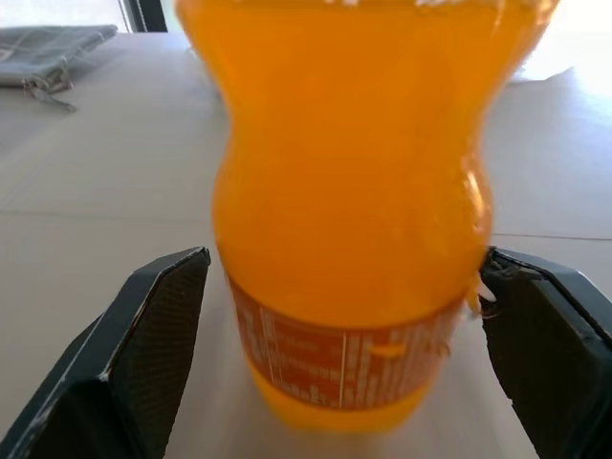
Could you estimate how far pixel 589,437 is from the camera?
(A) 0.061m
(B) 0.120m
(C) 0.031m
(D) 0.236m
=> A
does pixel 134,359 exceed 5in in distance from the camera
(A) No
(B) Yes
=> A
